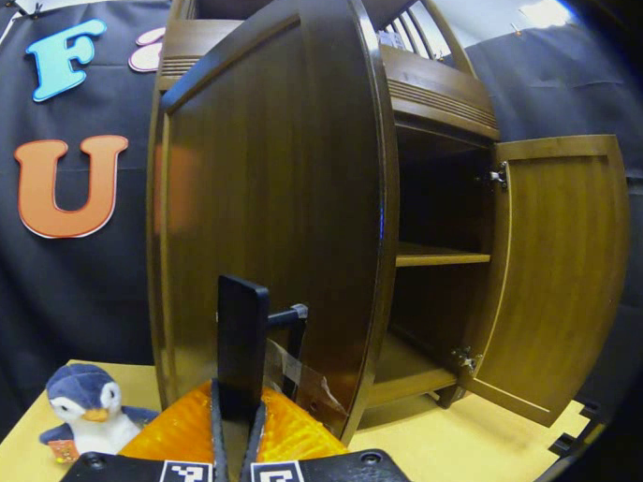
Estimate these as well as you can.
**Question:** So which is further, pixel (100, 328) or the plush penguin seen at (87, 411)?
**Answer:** Pixel (100, 328).

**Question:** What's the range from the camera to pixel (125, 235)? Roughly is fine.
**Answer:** Estimated at 602mm.

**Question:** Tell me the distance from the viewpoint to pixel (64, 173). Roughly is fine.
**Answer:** It's roughly 507mm from the lens.

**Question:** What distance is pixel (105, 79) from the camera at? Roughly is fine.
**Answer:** It's about 531mm away.

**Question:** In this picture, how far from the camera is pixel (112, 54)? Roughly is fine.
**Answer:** Maybe 527mm.

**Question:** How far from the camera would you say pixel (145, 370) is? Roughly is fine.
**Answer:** About 571mm from the camera.

